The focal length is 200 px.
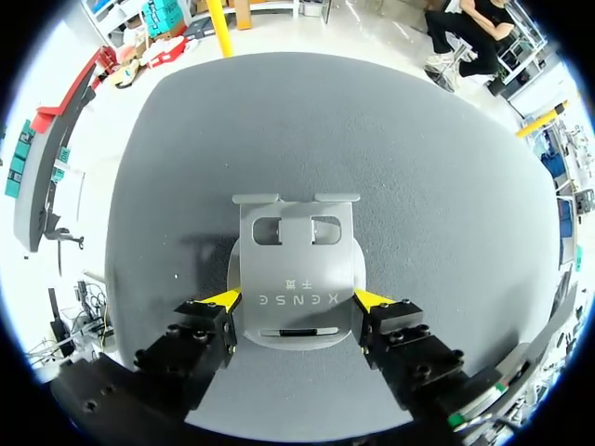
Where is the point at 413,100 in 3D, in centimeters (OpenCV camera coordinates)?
(13.2, -13.7, 16.9)

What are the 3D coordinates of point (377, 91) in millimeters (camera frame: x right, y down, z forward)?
(85, -137, 167)

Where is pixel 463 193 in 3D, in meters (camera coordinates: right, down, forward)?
(0.178, -0.027, 0.157)

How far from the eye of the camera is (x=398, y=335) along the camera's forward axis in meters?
0.061

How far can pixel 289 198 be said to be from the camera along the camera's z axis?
0.479ft

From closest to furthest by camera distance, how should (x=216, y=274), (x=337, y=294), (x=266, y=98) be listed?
(x=337, y=294)
(x=216, y=274)
(x=266, y=98)

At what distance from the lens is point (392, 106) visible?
16.5 centimetres

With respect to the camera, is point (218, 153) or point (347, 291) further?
point (218, 153)

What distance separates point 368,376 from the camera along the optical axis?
128 mm

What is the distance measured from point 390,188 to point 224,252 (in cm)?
14.3

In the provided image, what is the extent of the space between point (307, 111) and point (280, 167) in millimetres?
62

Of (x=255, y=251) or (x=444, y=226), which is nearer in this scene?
(x=255, y=251)

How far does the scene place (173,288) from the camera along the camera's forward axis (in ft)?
0.430

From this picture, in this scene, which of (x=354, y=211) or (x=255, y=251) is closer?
(x=255, y=251)

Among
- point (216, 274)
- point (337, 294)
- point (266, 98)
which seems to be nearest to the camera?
point (337, 294)

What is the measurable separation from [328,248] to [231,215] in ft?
0.269

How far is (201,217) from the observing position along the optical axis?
14.0cm

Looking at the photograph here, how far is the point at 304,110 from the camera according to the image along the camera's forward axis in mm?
158

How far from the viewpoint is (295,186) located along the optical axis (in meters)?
0.148

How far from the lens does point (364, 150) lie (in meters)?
0.155

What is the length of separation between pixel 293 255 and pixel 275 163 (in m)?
0.084

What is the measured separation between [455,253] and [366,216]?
4.26 inches

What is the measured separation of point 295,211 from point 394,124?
0.482ft
